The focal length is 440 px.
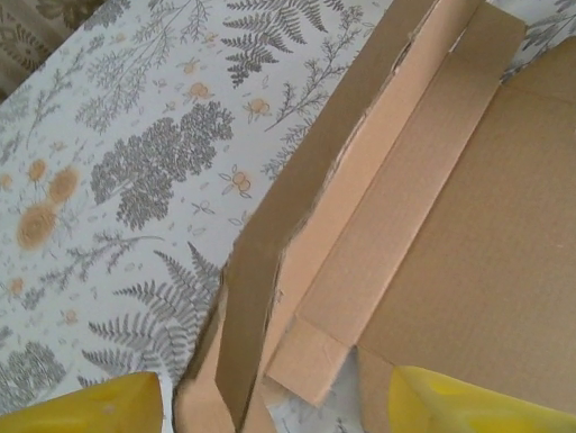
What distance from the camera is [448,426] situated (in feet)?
0.22

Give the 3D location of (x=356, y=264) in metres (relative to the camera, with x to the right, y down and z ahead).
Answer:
(0.042, 0.030, 0.271)

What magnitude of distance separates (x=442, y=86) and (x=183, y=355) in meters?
0.25

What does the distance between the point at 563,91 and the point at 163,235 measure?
0.28m

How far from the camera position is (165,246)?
1.042 ft

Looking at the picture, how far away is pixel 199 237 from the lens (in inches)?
12.28

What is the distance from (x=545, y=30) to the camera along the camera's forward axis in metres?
0.29

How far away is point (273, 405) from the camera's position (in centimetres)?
25.8

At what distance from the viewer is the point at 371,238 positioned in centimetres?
27.6

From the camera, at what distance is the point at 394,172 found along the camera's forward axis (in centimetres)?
28.8

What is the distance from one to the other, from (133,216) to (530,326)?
0.27 m

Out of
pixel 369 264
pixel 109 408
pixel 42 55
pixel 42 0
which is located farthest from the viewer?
pixel 42 55

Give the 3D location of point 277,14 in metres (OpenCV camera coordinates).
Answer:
(-0.009, -0.167, 0.365)

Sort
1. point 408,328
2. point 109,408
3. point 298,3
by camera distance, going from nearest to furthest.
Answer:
point 109,408 < point 408,328 < point 298,3

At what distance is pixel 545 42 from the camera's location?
29.1cm

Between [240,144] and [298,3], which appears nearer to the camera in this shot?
[240,144]

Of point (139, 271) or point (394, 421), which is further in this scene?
point (139, 271)

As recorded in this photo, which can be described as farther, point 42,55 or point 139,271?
point 42,55

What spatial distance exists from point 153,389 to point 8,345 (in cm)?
31.4

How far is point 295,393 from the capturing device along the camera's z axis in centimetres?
25.1

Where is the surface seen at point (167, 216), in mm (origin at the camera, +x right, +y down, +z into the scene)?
(-91, 0, 326)

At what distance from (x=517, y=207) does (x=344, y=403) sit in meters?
0.15

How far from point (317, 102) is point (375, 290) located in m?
0.14
